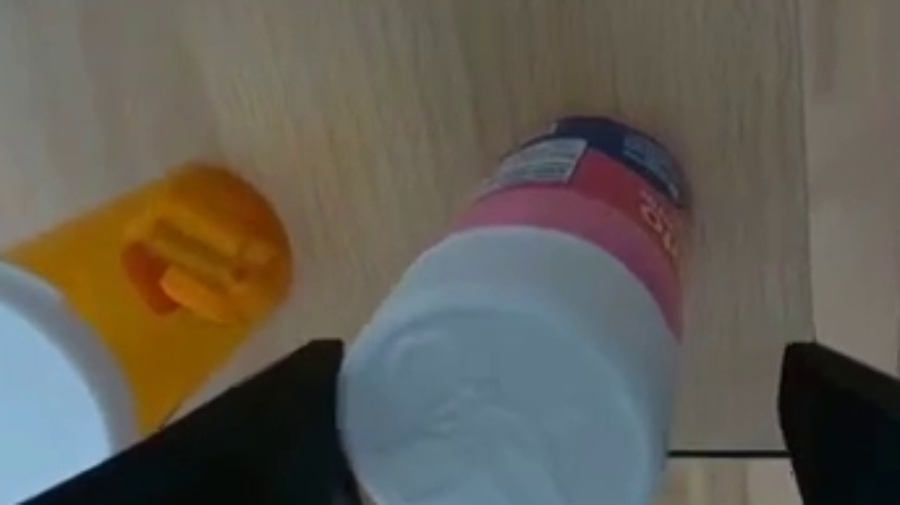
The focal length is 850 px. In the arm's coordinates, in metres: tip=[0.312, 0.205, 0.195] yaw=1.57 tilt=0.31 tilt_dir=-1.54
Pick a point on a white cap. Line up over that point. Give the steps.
White cap: at (514, 412)
Where the gripper would land: (583, 386)
Gap right in the picture ≈ -0.004 m
Gap up in the picture ≈ 0.006 m (measured in the arm's xy plane; from this camera angle, the point appears below the landing spot)
Picture right, in the arm's axes = (cos(yaw), sin(yaw)) = (cos(1.57), sin(1.57)) = (0.001, 1.000)
Picture up, in the arm's axes = (-sin(yaw), cos(yaw)) = (-1.000, 0.001)
Move = gap right × picture right + gap up × picture up = -0.004 × (0.001, 1.000) + 0.006 × (-1.000, 0.001) = (-0.006, -0.004) m
Goal = tip + move = (0.312, 0.205) + (-0.006, -0.004) = (0.306, 0.201) m
Distance to move = √((-0.006)² + (-0.004)²) = 0.007 m
Already lined up (within 0.02 m)? 0.007 < 0.02, so yes
